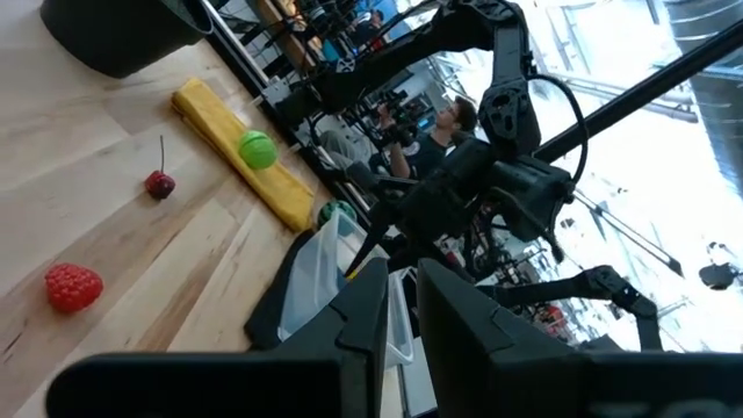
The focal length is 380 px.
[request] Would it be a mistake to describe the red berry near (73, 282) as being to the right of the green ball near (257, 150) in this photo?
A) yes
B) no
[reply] A
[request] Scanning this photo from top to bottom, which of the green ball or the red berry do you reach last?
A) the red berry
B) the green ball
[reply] A
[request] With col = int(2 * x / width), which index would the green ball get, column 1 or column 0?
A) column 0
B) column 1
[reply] A
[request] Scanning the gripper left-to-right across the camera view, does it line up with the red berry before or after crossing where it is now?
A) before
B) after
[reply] A
